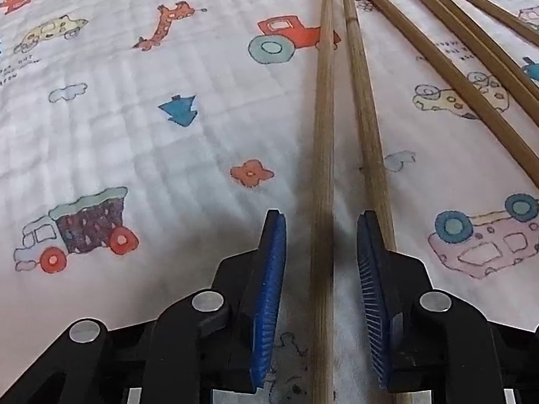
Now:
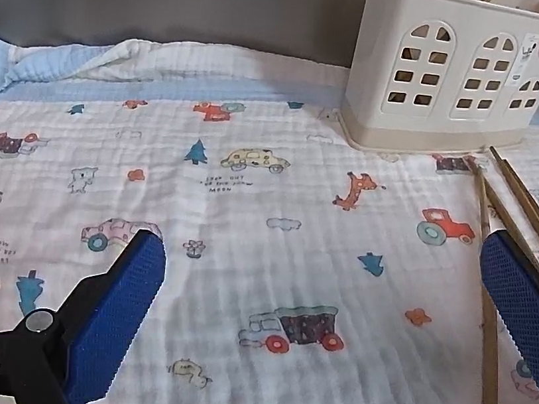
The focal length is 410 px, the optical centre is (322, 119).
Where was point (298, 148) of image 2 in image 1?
[101, 0]
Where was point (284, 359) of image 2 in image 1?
[62, 279]
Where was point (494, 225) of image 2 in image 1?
[364, 21]
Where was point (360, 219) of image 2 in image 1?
[165, 55]
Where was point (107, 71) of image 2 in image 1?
out of view
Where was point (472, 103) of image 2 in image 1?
out of view
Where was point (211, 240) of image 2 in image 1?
out of view
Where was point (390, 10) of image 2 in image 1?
out of view
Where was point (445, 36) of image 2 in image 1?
out of view
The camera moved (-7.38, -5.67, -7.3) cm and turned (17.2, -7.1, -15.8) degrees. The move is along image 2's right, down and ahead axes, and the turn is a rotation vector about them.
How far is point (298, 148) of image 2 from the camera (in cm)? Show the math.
Same point in image 1: (101, 0)
Lens distortion: too large to triangulate
Depth by eye ≈ 32.4 cm
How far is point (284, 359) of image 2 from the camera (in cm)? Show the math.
Same point in image 1: (62, 279)
Lens distortion: too large to triangulate
Depth by eye ≈ 18.0 cm
